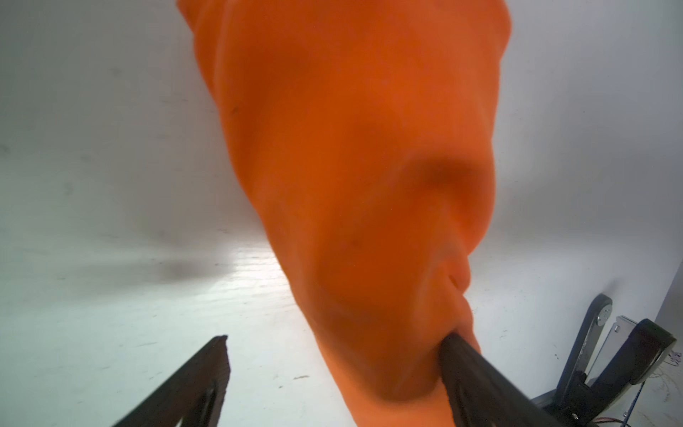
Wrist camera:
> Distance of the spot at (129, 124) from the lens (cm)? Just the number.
9.4
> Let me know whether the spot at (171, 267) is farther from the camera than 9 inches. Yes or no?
no
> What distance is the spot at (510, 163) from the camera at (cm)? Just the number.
17.8
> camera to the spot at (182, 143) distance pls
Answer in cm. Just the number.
10.2
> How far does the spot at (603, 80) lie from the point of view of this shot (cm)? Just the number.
19.3
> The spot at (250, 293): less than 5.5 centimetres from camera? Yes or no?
no
